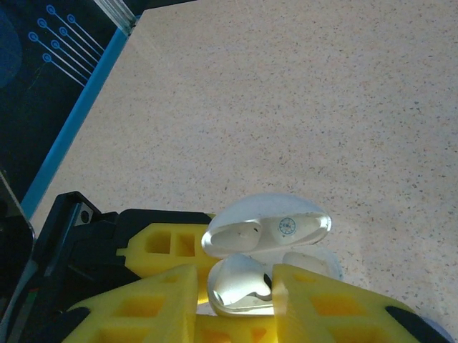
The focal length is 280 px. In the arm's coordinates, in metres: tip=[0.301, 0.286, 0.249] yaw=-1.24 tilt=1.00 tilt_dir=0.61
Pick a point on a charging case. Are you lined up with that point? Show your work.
Charging case: pixel (268, 222)
Going straight down, the gripper lands at: (235, 278)
Gap right in the picture ≈ 0.012 m
Gap up in the picture ≈ 0.018 m
Picture right, in the arm's axes = (cos(yaw), sin(yaw)) = (cos(-1.24), sin(-1.24)) = (0.325, -0.946)
Picture up, in the arm's axes = (-sin(yaw), cos(yaw)) = (0.946, 0.325)
Move = gap right * picture right + gap up * picture up = 0.012 * (0.325, -0.946) + 0.018 * (0.946, 0.325) = (0.021, -0.006) m
Goal = tip + move = (0.301, 0.286) + (0.021, -0.006) = (0.322, 0.280) m
Distance to move = sqrt(0.021^2 + (-0.006)^2) = 0.022 m
Lined up (within 0.02 m)? 0.022 >= 0.02, so no
